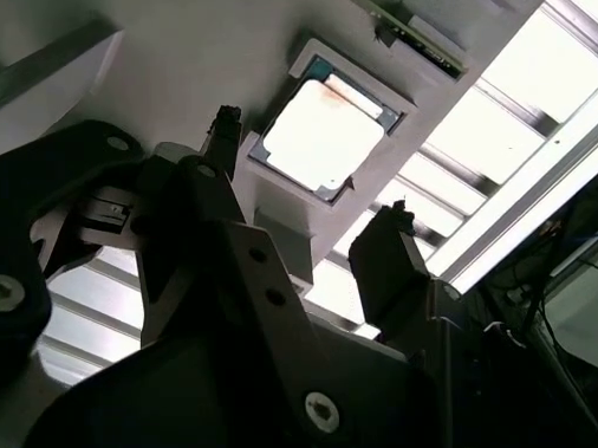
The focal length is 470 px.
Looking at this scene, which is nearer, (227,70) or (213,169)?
(213,169)

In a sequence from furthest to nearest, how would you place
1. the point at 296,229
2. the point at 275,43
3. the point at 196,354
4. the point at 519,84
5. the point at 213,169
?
1. the point at 296,229
2. the point at 519,84
3. the point at 275,43
4. the point at 213,169
5. the point at 196,354

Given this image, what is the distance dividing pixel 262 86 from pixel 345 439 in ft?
0.567

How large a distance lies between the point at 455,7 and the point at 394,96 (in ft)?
0.138

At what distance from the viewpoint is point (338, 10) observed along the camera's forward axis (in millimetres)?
192

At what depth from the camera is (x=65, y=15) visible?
0.189 meters

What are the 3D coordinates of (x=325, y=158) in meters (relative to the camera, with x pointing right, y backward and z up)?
(0.012, -0.214, 0.030)

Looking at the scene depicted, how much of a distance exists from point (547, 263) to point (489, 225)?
3.217 ft

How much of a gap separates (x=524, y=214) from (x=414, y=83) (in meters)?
0.104

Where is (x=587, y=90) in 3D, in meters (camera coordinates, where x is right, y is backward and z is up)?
(0.134, -0.223, 0.062)

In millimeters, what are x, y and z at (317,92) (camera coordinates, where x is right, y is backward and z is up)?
(8, -197, 55)

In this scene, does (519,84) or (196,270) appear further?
(519,84)

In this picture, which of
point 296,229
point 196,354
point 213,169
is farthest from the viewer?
point 296,229

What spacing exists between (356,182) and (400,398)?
165 millimetres

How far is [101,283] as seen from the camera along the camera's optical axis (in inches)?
10.97

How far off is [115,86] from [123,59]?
0.044 ft

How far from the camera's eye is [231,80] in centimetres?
20.7

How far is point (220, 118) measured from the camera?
5.48 inches

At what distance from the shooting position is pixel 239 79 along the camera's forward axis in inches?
8.14

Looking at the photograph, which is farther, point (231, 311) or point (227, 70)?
point (227, 70)

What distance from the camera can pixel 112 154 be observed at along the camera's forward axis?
0.100 m

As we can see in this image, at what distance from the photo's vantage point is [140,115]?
8.43 inches

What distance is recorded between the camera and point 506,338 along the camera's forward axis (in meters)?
0.109
